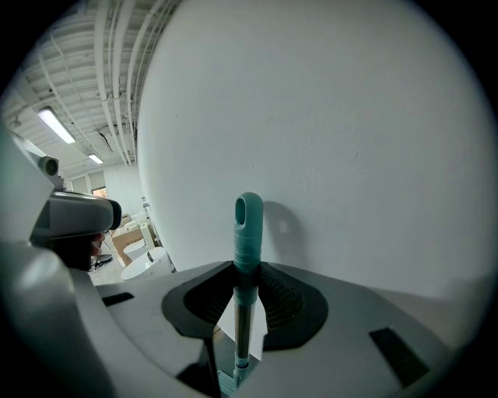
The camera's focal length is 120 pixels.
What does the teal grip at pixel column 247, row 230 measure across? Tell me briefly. 2.3 cm or so.
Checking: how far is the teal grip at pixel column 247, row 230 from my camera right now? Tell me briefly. The depth is 9.4 cm.
